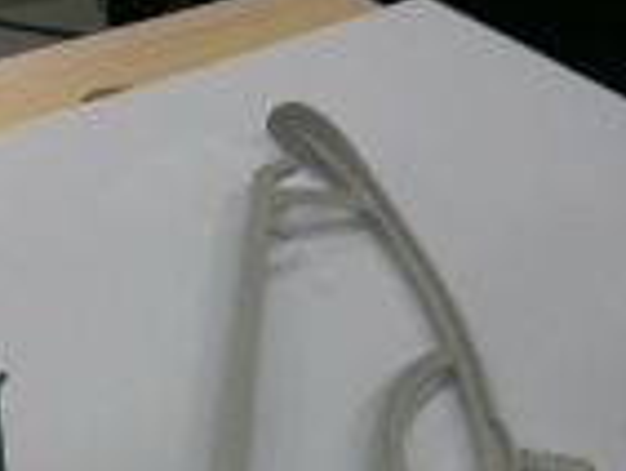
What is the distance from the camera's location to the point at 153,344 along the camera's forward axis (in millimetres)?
374

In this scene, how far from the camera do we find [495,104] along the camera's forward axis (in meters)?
0.583

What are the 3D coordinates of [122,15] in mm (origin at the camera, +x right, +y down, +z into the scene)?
(-319, -364, 1643)

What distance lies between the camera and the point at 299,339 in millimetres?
389

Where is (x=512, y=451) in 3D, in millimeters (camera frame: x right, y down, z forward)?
(72, 77, 341)

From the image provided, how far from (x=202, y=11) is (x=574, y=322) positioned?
0.367 meters

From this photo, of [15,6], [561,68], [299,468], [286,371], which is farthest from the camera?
[15,6]

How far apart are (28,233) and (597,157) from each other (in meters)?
0.313

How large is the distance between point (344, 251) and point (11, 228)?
0.148 metres

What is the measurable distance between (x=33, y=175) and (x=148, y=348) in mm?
128

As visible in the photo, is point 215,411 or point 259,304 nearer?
point 215,411

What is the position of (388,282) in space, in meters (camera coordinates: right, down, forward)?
(0.033, 0.021, 0.429)

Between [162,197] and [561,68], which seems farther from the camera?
[561,68]

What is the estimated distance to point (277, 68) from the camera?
57.9 centimetres

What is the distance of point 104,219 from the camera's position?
43.5 cm

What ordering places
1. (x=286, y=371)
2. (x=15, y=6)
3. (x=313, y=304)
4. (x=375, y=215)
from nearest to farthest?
(x=286, y=371)
(x=313, y=304)
(x=375, y=215)
(x=15, y=6)

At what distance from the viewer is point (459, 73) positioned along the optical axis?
0.610 m

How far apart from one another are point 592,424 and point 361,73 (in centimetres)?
28.7

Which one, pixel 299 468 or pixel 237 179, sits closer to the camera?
pixel 299 468

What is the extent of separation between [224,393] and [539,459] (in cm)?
11.8

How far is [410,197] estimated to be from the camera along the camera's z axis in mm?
487

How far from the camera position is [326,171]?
0.482 meters

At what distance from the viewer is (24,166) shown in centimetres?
45.7
